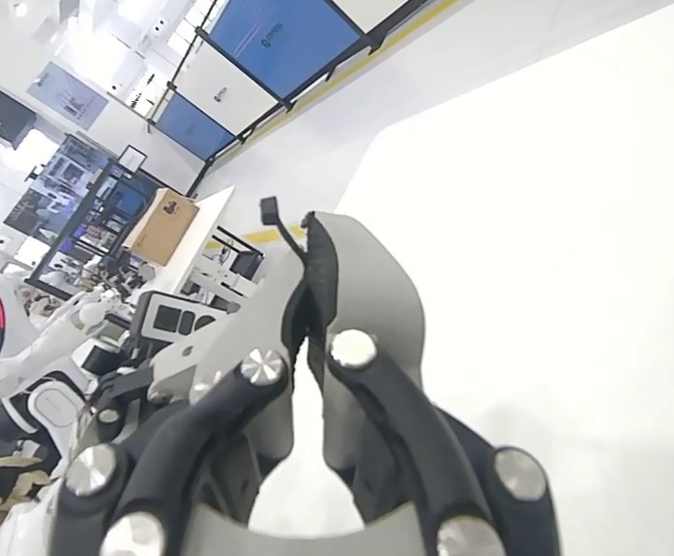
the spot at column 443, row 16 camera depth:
236.1 centimetres
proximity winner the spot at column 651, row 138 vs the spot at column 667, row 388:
The spot at column 667, row 388
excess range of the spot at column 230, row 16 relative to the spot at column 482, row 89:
263.2 centimetres
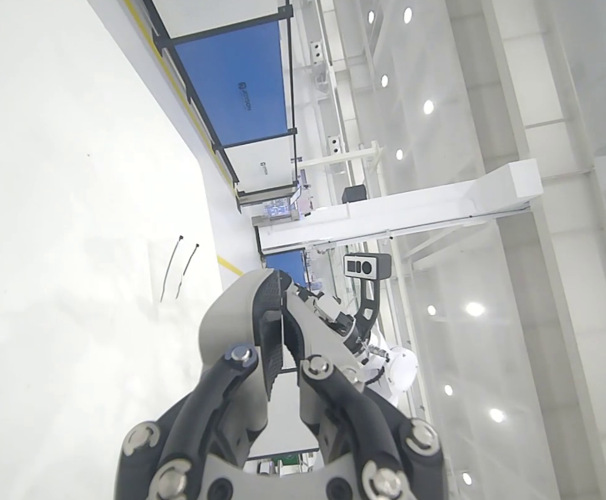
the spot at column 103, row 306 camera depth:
26.6 centimetres
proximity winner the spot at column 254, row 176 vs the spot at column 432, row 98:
The spot at column 254, row 176
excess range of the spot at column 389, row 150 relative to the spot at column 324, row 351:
463.2 centimetres
